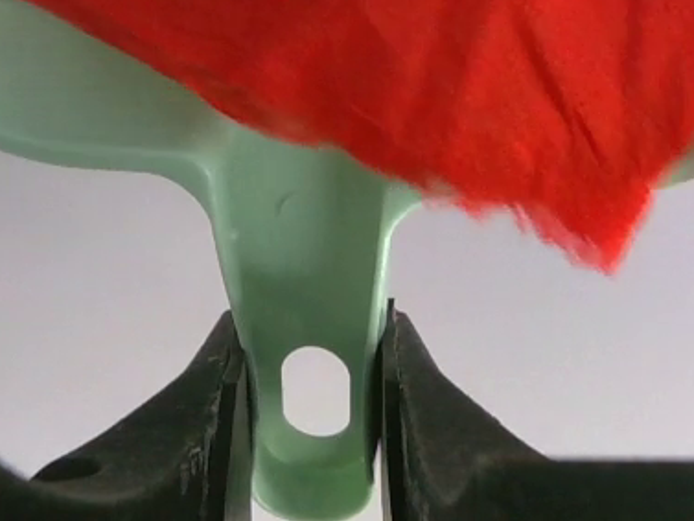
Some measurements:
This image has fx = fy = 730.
Of the point at <472, 185> and the point at <606, 442>, the one sitting further away is the point at <606, 442>.
From where the picture was taken, the point at <85, 429> is about 0.27 metres away.
From where the picture was taken, the point at <634, 496> is about 0.03 metres away.
The point at <361, 240> appears at a camera distance of 0.11 metres.
The difference in camera distance, the point at <337, 468> minus the point at <457, 439>, is 0.05 metres.
